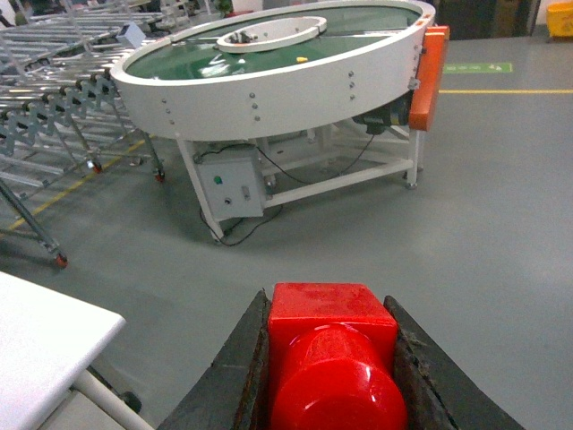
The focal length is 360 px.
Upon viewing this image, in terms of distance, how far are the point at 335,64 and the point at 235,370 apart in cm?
139.6

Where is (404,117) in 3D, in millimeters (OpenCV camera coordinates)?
(517, -489, 1646)

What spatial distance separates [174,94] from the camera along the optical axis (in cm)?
137.8

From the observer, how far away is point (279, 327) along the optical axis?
8.7 centimetres

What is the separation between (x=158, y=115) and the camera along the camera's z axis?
1483 mm

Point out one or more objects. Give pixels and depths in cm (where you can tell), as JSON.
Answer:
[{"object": "round white conveyor", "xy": [278, 75]}, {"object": "red block", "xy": [331, 354], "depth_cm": 7.5}]

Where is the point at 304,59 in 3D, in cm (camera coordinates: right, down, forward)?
(5.4, -67.8, 147.3)

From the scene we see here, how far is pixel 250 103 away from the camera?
4.386 ft

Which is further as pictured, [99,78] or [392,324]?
[99,78]

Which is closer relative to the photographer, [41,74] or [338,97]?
[338,97]

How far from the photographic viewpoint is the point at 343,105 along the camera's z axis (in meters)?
1.40

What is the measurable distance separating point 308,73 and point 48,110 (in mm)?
1388

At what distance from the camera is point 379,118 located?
171.2 cm

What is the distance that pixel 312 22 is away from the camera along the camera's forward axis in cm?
202.5

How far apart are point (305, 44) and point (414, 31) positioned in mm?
515

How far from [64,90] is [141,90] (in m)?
0.76

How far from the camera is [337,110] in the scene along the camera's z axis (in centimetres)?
140.5

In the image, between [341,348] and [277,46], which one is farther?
[277,46]
